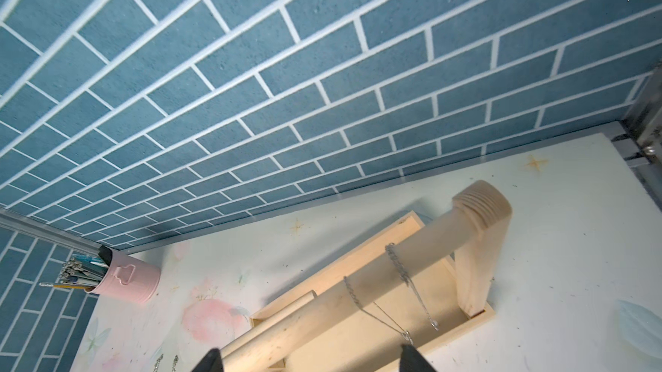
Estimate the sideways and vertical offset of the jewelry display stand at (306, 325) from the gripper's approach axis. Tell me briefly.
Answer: Shift 0.001 meters to the right and 0.036 meters down.
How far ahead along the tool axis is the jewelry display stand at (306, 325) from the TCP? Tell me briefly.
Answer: About 0.045 meters along the axis.
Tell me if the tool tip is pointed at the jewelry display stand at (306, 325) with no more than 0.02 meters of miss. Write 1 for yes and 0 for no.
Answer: 0
